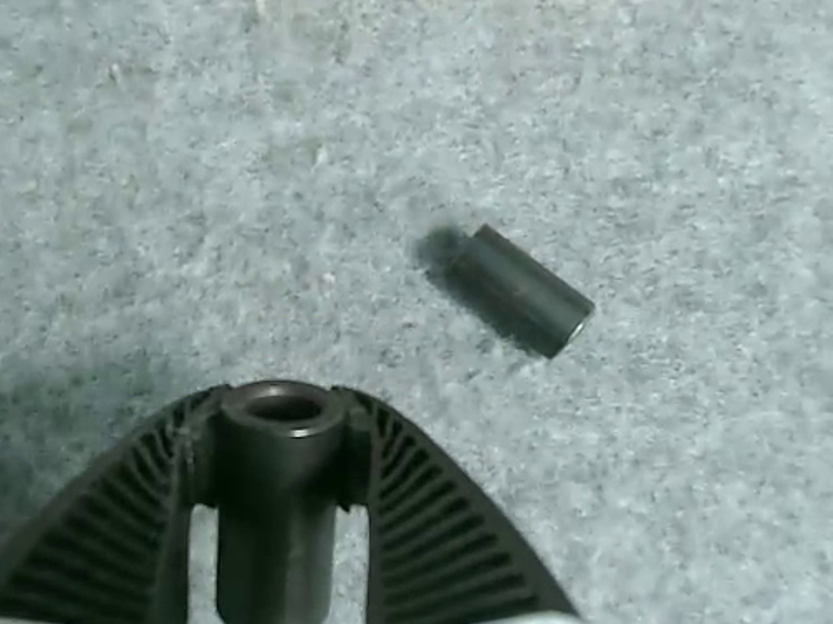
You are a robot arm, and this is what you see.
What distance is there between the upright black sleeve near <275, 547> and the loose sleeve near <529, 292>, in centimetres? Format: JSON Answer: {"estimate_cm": 9.3}
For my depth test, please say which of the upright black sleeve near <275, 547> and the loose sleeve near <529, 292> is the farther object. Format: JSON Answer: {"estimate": "loose sleeve"}
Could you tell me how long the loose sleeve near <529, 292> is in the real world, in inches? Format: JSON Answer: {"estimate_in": 1.4}
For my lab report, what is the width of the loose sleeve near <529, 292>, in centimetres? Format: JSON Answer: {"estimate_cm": 2.0}
